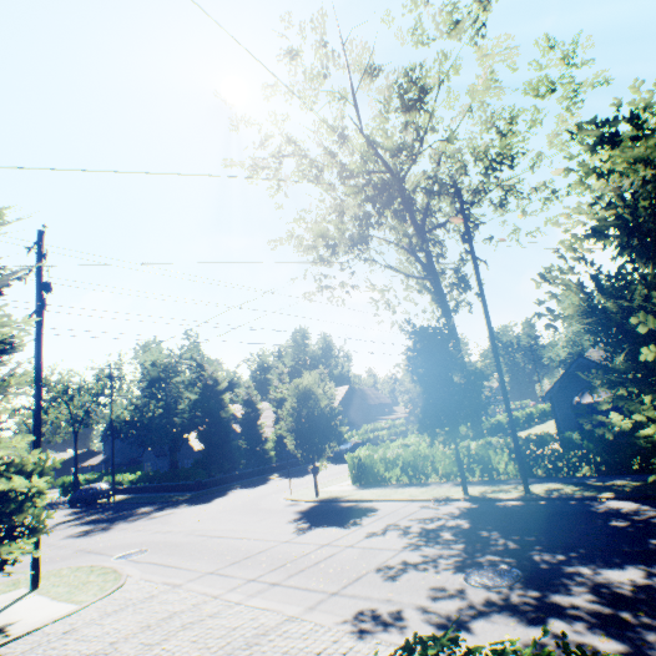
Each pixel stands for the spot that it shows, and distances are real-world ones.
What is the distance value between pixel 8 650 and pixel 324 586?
21.3ft

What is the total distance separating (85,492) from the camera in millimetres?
35939

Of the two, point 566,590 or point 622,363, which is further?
point 566,590

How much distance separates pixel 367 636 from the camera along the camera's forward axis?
632 centimetres

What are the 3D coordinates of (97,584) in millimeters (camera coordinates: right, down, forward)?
(-6462, 7269, 11552)

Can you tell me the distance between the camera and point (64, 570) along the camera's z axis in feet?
45.2

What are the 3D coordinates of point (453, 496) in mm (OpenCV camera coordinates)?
(4876, 6539, 14950)

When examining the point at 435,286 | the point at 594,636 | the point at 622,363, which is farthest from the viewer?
the point at 435,286

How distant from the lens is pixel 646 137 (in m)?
3.60

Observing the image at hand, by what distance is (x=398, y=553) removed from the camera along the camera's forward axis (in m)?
10.0

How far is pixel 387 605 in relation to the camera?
7272 mm

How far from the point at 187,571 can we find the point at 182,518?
1041 centimetres

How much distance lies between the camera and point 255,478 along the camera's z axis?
3515cm

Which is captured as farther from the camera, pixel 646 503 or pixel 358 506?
pixel 358 506

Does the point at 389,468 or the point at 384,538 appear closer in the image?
the point at 384,538

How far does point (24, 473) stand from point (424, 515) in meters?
11.7

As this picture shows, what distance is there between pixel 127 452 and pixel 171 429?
97.8ft

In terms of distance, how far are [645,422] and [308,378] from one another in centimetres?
1748

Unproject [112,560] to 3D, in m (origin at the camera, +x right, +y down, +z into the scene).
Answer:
(-7.53, 8.22, 14.39)

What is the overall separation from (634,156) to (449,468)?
16.9 metres

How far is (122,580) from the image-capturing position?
11492mm

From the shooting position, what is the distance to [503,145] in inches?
620

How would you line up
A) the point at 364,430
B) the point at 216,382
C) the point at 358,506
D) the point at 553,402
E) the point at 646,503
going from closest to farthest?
the point at 646,503, the point at 358,506, the point at 553,402, the point at 216,382, the point at 364,430
